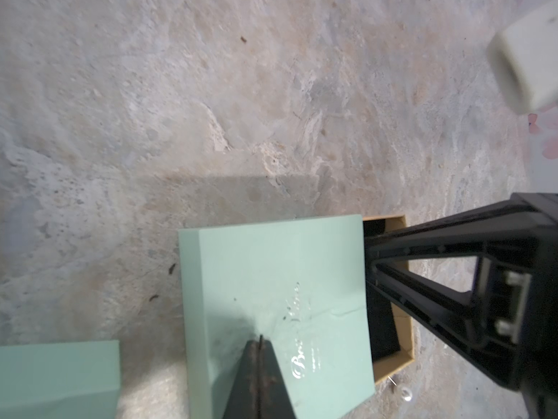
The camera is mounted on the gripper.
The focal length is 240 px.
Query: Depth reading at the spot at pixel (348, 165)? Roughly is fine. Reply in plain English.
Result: Along the camera's viewing axis, the spot at pixel (348, 165) is 19 cm out.
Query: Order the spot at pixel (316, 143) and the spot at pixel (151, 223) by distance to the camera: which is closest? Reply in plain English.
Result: Of the spot at pixel (316, 143) and the spot at pixel (151, 223), the camera is closer to the spot at pixel (151, 223).
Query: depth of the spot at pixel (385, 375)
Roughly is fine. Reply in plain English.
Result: The distance from the camera to the spot at pixel (385, 375) comes out to 15 cm.
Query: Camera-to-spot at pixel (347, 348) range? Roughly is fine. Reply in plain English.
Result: The distance between the lens and the spot at pixel (347, 348) is 13 cm.
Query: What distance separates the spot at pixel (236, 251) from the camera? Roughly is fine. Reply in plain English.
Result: The spot at pixel (236, 251) sits 9 cm from the camera.
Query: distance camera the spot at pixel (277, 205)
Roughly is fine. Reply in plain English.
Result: The distance from the camera to the spot at pixel (277, 205) comes out to 15 cm.
